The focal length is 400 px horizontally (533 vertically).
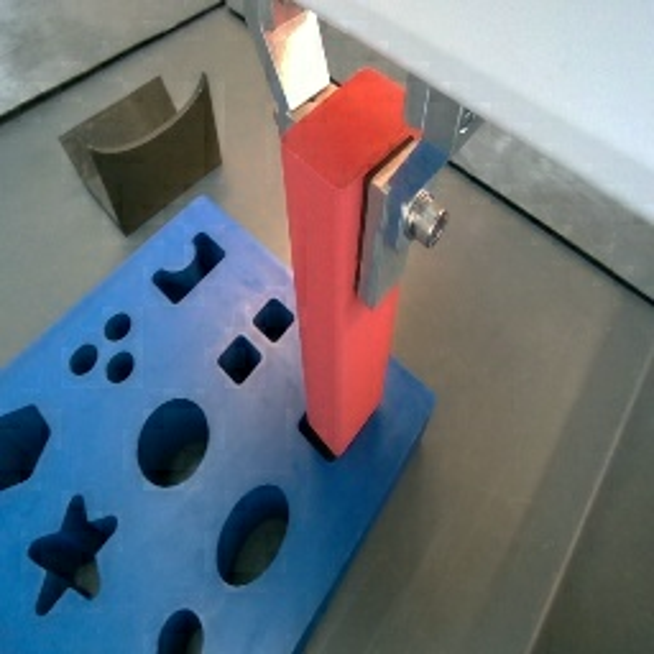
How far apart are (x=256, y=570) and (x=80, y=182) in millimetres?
360

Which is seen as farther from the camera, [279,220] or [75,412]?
[279,220]

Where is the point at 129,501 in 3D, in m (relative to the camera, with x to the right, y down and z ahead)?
(-0.108, 0.073, 0.225)

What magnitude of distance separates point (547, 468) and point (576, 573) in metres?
0.054

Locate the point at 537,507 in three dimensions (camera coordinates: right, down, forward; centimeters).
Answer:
(15.0, 9.1, 27.3)

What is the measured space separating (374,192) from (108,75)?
541 millimetres

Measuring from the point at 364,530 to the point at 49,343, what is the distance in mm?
229

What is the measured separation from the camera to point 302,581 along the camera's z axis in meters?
0.207

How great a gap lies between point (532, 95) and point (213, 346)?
234mm

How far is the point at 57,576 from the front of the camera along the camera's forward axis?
0.709 ft

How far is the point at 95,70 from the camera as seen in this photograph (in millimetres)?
522

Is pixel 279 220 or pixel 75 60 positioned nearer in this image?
pixel 279 220

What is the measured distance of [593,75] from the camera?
0.060m

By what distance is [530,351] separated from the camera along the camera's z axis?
32.8 centimetres

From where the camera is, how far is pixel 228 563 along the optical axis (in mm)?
240

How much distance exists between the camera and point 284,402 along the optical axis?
0.253 m

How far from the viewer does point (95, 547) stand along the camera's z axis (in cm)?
24.6

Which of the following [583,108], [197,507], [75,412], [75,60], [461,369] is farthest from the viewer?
[75,60]

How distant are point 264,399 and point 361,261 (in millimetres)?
135

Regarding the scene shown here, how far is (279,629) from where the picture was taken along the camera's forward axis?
0.648 ft

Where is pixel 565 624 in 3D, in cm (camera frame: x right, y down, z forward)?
(14.4, 13.0, 23.2)

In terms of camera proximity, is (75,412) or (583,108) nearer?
(583,108)

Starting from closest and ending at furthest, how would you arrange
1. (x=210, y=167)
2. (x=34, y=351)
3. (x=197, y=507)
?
1. (x=197, y=507)
2. (x=34, y=351)
3. (x=210, y=167)
